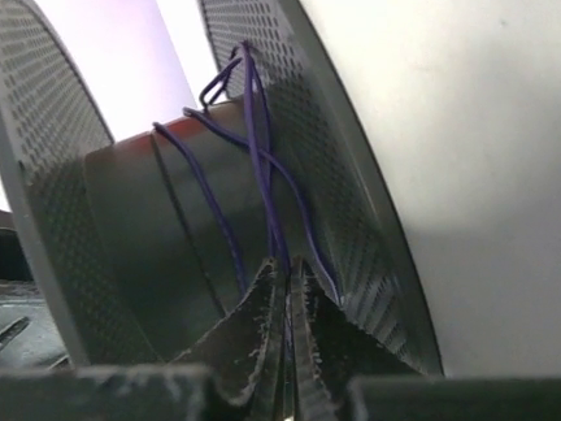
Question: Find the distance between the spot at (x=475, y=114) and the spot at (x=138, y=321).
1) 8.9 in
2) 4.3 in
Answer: 2) 4.3 in

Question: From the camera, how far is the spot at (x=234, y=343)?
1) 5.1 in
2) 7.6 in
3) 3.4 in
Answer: 3) 3.4 in

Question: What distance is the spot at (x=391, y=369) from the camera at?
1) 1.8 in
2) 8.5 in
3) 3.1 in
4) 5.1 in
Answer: 3) 3.1 in

